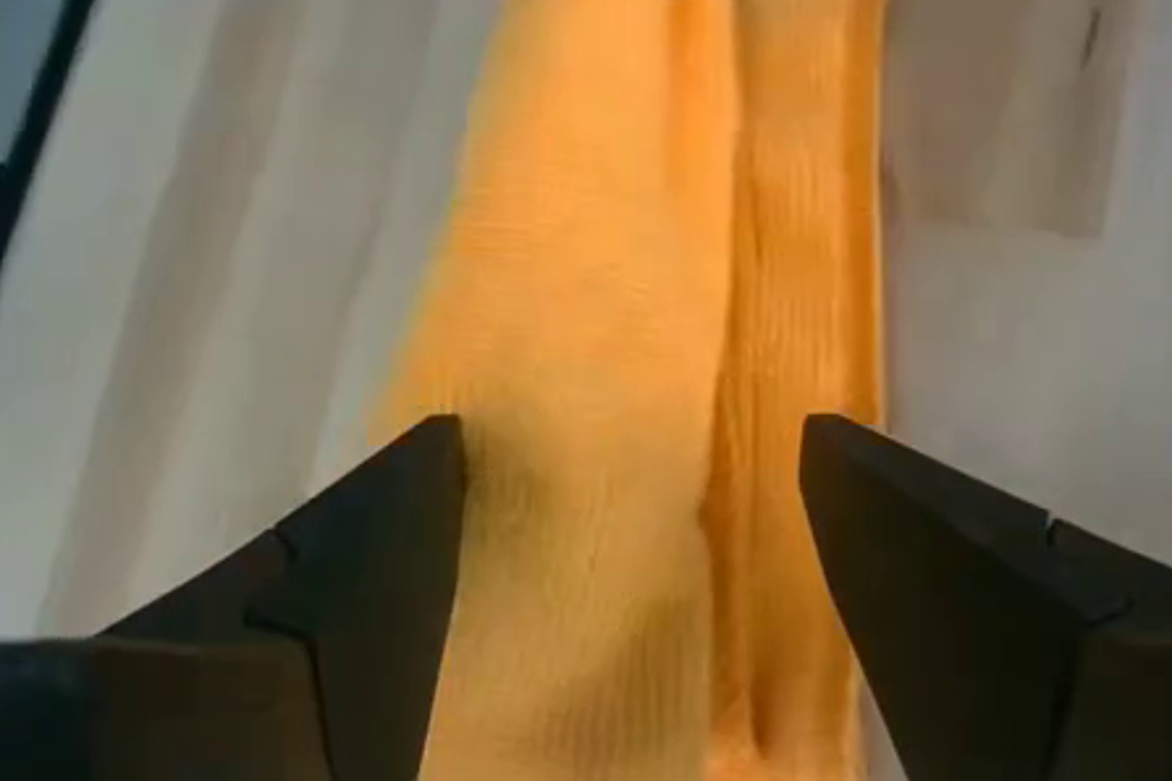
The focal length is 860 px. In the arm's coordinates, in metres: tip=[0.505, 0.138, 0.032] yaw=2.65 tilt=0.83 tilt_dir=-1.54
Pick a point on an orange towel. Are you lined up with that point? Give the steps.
Orange towel: pixel (604, 336)
Going straight down, the gripper lands at: (701, 470)
Error right in the image ≈ -0.009 m
Error up in the image ≈ 0.018 m
Image right, in the arm's axes = (cos(yaw), sin(yaw)) = (cos(2.65), sin(2.65)) = (-0.882, 0.472)
Image up, in the arm's axes = (-sin(yaw), cos(yaw)) = (-0.472, -0.882)
Move = error right × image right + error up × image up = -0.009 × (-0.882, 0.472) + 0.018 × (-0.472, -0.882) = (-0.001, -0.020) m
Goal = tip + move = (0.505, 0.138) + (-0.001, -0.020) = (0.504, 0.118) m
Distance to move = √((-0.001)² + (-0.020)²) = 0.02002 m
Lined up (within 0.02 m)? 0.02002 ≥ 0.02, so no
